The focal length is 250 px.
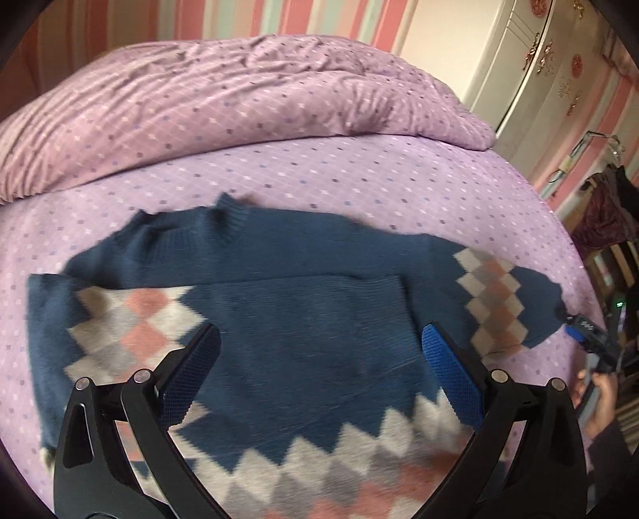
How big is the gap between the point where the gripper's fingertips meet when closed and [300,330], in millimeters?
94

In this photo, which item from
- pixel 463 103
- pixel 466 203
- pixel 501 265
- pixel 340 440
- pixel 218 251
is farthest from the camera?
pixel 463 103

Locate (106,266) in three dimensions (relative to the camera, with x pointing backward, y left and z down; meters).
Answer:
(-0.206, 0.245, 0.011)

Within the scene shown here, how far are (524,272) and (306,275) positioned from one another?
40.5 centimetres

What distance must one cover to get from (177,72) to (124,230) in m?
0.338

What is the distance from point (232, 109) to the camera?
1.102ft

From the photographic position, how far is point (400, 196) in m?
0.384

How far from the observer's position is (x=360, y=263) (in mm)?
273

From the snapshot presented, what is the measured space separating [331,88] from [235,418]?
523 millimetres

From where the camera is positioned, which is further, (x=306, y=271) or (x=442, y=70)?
(x=442, y=70)

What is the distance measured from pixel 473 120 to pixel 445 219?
606 mm

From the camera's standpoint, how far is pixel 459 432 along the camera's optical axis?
178mm

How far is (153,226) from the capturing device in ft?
0.809

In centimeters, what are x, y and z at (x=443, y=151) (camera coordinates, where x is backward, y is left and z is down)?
(-54.3, -32.4, -27.2)

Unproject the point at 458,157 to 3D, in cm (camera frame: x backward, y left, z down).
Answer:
(-54.6, -37.1, -26.3)

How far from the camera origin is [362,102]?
42.9 cm

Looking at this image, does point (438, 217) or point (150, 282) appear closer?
point (150, 282)

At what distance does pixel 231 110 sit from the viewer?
0.336m

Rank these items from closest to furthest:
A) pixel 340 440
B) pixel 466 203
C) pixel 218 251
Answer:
1. pixel 340 440
2. pixel 218 251
3. pixel 466 203

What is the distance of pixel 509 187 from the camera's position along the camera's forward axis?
0.538 meters

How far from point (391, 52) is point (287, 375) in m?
1.624

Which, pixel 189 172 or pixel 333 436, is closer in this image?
pixel 333 436

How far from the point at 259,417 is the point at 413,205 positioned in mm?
363

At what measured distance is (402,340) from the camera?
0.224 m

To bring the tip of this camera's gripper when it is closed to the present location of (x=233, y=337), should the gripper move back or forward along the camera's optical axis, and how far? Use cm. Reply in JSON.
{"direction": "forward", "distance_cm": 7.1}

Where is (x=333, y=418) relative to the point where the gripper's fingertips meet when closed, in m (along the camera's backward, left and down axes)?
(-0.046, -0.013, 0.103)

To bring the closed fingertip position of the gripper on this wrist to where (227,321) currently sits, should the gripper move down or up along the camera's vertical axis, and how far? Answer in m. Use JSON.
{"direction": "down", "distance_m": 0.025}
